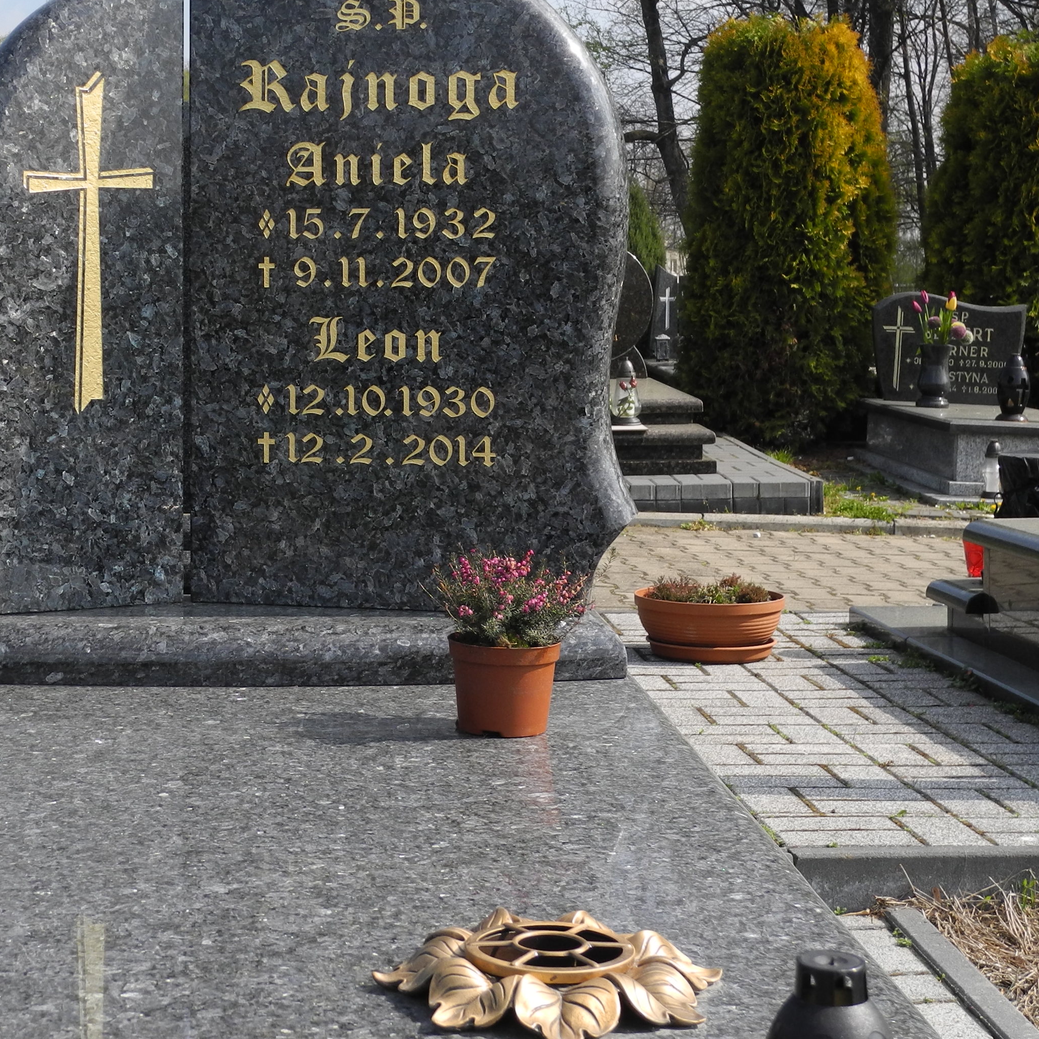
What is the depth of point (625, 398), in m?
9.525
